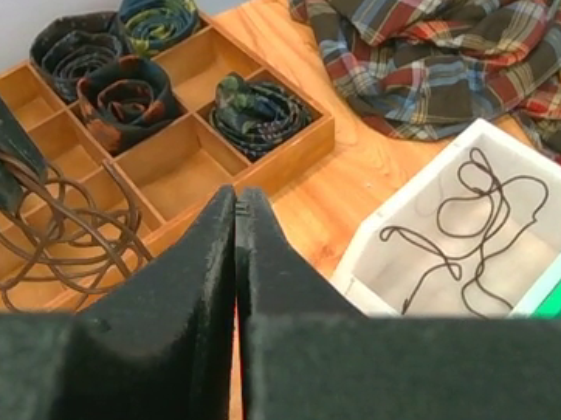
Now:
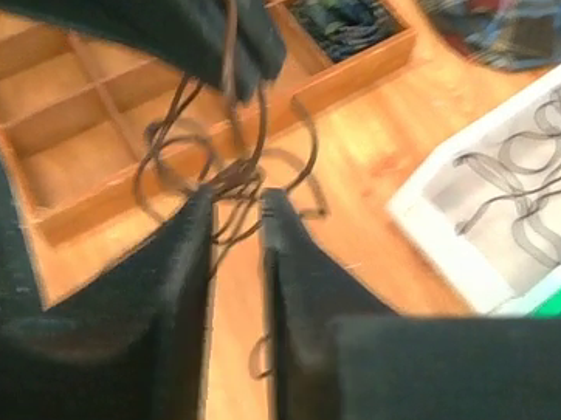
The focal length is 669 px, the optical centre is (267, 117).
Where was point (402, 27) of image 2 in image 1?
[318, 115]
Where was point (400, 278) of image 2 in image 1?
hidden
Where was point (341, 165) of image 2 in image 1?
hidden
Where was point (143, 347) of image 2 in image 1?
on the gripper
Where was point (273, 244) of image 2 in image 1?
on the gripper
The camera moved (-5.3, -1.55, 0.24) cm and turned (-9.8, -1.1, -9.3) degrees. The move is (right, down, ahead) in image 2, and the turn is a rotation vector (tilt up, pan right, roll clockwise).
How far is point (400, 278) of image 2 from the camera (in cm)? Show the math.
Same point in image 1: hidden, so can't triangulate
Estimated depth ≈ 49.9 cm
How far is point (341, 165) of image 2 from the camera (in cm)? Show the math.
Same point in image 1: hidden, so can't triangulate
Estimated depth ≈ 55.0 cm
